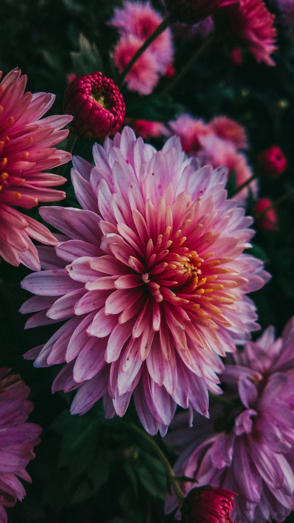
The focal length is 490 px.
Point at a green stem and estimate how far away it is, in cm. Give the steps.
Location: (161, 457)
Edge pixels: (134, 423), (184, 498)
Apparent span = sqrt((184 - 134)^2 + (498 - 423)^2) = 90 px
Physical span: about 2.7 cm
Depth = focal length * physical span / apparent span = 490 * 2.7 / 90 = 14.7 cm
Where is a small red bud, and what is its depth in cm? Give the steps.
Location: (94, 106)
Edge pixels: (83, 76), (105, 136)
Apparent span = sqrt((105 - 83)^2 + (136 - 76)^2) = 64 px
Physical span: about 1.7 cm
Depth = focal length * physical span / apparent span = 490 * 1.7 / 64 = 13.0 cm
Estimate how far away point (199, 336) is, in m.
0.133
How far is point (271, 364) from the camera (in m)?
0.171
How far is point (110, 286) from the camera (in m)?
0.126
